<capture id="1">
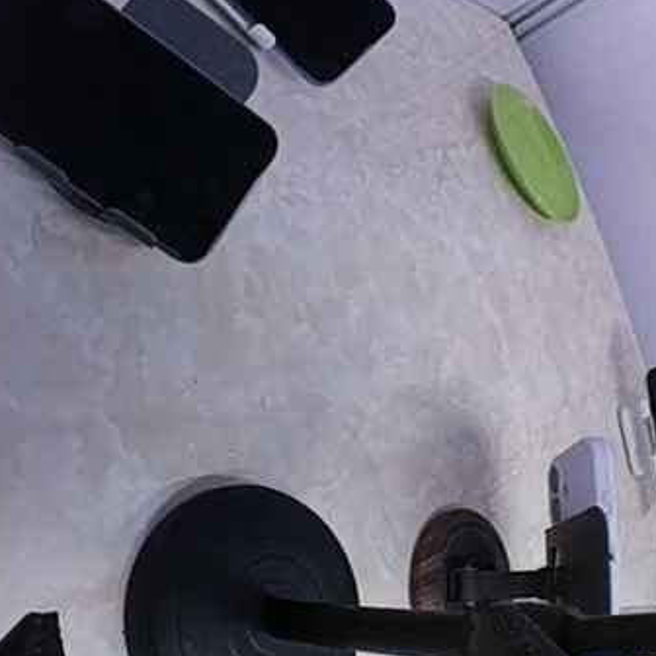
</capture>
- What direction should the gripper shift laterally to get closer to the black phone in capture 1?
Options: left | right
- left
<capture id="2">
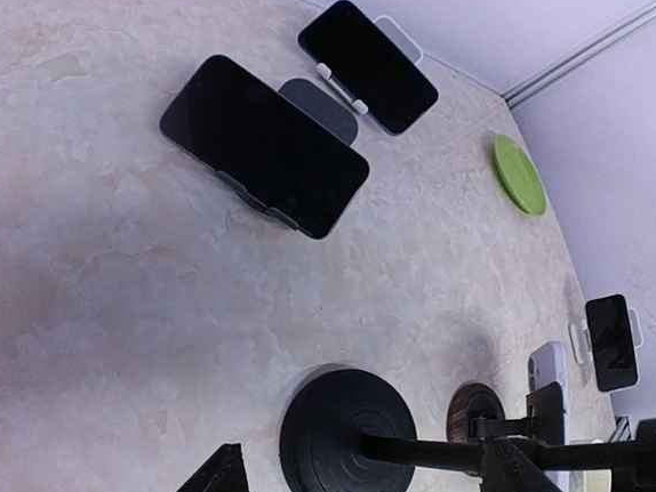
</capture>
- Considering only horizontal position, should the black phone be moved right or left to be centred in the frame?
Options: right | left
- right
